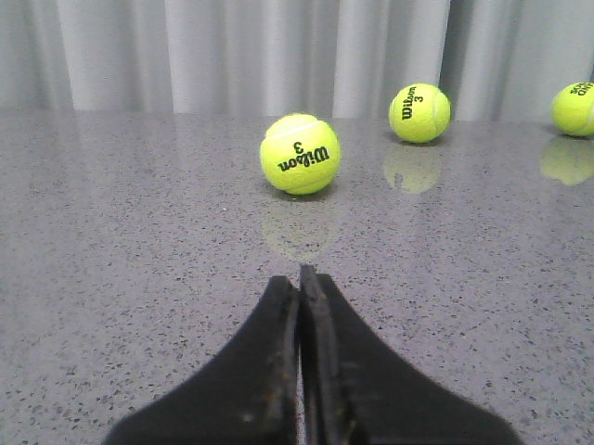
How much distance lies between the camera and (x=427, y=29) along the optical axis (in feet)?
1.988

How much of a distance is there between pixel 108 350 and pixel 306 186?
0.649ft

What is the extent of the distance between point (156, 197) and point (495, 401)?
290 millimetres

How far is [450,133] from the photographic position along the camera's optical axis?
0.578 metres

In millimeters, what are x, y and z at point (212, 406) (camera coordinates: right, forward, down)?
(-12, 63, 28)

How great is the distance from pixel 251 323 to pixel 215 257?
208mm

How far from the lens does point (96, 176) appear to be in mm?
422

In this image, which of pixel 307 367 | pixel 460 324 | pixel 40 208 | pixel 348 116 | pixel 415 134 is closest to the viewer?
pixel 307 367

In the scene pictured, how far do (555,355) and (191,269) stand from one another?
20.2 centimetres

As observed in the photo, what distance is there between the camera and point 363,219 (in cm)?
34.9

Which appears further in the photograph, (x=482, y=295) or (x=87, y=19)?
(x=87, y=19)

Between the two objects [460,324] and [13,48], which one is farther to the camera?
[13,48]

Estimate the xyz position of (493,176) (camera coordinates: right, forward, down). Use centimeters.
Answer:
(18.7, 43.7, -2.4)

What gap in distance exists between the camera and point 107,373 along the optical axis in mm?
205

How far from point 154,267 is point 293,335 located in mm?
206

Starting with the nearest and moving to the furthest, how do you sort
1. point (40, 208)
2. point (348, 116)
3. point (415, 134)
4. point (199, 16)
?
point (40, 208)
point (415, 134)
point (199, 16)
point (348, 116)

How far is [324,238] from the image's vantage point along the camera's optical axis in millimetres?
320

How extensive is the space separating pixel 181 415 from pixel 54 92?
70.9 centimetres

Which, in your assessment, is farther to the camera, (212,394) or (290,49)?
(290,49)

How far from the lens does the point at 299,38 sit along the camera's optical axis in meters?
0.619

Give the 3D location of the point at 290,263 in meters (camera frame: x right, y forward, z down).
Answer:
(-0.005, 0.290, 0.040)

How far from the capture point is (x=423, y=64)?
62.5 centimetres

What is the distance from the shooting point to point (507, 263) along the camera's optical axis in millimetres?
295
